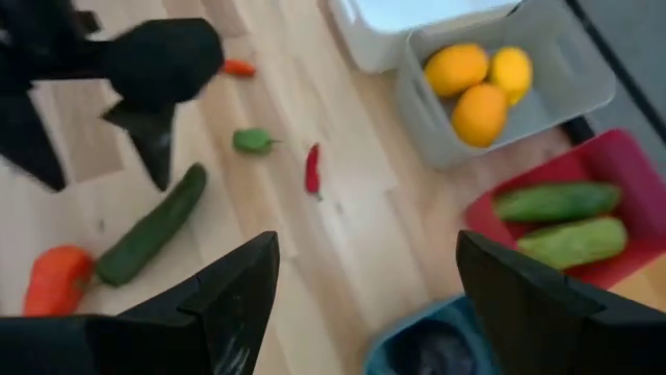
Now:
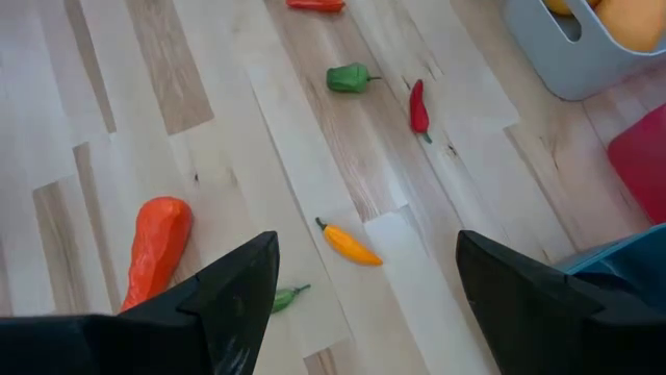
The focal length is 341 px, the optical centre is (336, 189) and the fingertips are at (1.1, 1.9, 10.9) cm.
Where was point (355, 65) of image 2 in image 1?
[258, 129]
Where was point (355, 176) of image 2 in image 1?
[252, 227]
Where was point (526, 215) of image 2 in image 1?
[396, 268]
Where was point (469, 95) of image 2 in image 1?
[358, 160]
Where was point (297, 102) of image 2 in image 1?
[204, 157]
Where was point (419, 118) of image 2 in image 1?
[313, 178]
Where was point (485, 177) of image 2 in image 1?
[365, 234]
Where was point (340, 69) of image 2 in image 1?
[245, 132]
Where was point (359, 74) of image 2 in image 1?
[261, 138]
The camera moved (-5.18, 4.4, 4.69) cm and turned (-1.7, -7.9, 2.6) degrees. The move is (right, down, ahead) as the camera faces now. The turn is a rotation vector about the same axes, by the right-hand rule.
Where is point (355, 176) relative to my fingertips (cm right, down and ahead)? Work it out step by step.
In image 1: (252, 227)
Lens distortion: small
With the camera's turn undone = (252, 227) rotated by (1.7, 7.9, -2.6) degrees = (302, 219)
Disparity in x = 302 - 355 = -53 px
Pixels from centre = 302 - 336 = -34 px
Depth = (focal length × move right - pixels from centre × move ahead) / disparity = (341 × (-5.18) - (-34) × 4.69) / (-53) = (-1766.38 - (-159.46)) / (-53) = -1606.92 / (-53) = 30.3 cm
Right of the camera = (x - centre x) × depth / focal length = (355 - 336) × 30.3 / 341 = 1.7 cm
Down from the camera = (y - centre y) × depth / focal length = (176 - 189) × 30.3 / 341 = -1.2 cm
Offset = (right, down, depth) - fingertips = (1.7, -1.2, 30.3) - (1.1, 1.9, 10.9) = (0.6, -3.1, 19.4) cm
Between the fingers? no
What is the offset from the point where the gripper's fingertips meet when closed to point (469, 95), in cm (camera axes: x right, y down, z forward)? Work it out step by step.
In image 1: (358, 160)
Lens distortion: small
With the camera's turn undone = (358, 160) rotated by (1.7, 7.9, -2.6) degrees = (404, 147)
Disparity in x = 404 - 469 = -65 px
Pixels from centre = 404 - 336 = 68 px
Depth = (focal length × move right - pixels from centre × move ahead) / disparity = (341 × (-5.18) - 68 × 4.69) / (-65) = (-1766.38 - 318.92) / (-65) = -2085.3 / (-65) = 32.1 cm
Right of the camera ≈ 12.7 cm
Down from the camera ≈ -9.0 cm
Offset = (right, down, depth) - fingertips = (12.7, -9.0, 32.1) - (1.1, 1.9, 10.9) = (11.6, -10.9, 21.2) cm
Between the fingers? no
